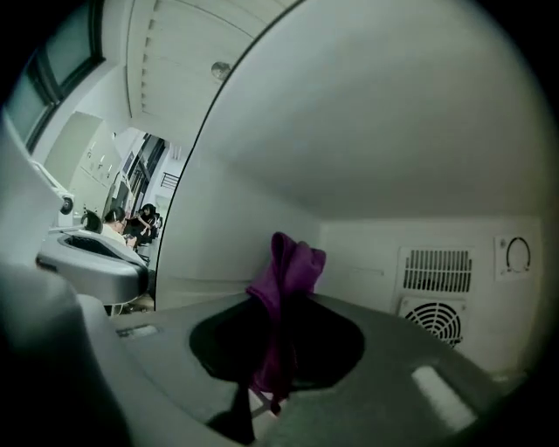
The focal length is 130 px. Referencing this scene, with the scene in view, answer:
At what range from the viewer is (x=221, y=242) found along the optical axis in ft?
0.362

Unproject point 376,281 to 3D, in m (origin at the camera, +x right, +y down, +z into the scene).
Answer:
(0.122, 0.075, 0.142)

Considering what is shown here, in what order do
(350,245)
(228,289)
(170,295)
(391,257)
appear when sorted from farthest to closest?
(350,245) > (391,257) > (228,289) > (170,295)

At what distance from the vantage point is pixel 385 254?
142mm

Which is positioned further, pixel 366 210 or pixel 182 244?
pixel 366 210

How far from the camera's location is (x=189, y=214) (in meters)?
0.093

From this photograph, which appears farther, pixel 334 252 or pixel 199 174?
pixel 334 252

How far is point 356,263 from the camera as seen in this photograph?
0.546ft

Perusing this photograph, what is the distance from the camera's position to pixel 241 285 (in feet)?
0.404

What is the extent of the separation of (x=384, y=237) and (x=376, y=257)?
0.029m

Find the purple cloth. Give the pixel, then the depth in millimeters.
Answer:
(289, 262), 99 millimeters

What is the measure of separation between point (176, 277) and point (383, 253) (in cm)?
22.3

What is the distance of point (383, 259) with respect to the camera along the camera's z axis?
14.3 centimetres

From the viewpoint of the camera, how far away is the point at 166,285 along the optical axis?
0.257 feet

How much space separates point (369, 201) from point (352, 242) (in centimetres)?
7.7

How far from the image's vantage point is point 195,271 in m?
0.095

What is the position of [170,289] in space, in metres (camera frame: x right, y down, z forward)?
(-0.088, 0.052, 0.080)

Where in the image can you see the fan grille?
(434, 319)

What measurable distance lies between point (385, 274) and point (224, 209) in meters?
0.199
